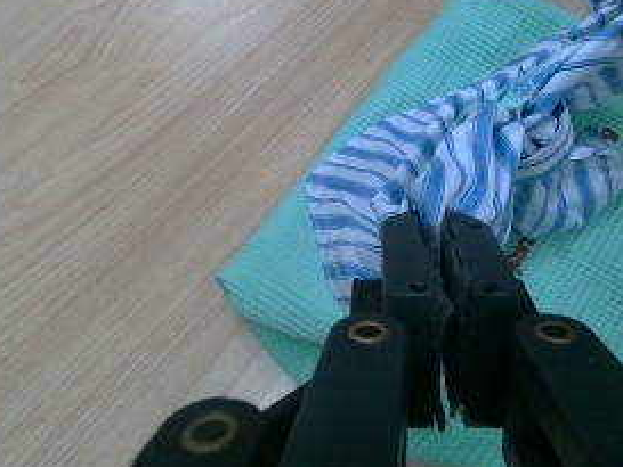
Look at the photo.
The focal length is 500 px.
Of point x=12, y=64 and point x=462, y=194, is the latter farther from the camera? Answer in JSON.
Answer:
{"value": false}
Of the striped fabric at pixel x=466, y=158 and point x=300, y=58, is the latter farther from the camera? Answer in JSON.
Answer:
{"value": true}
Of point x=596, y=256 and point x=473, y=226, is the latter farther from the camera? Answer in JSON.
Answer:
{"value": false}
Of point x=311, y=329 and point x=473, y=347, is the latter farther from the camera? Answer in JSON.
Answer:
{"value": false}
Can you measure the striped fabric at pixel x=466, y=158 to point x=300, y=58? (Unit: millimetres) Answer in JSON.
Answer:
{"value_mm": 126}
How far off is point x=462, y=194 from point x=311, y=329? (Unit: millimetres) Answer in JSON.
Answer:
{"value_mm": 68}
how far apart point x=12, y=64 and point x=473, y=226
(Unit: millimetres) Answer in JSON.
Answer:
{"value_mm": 227}
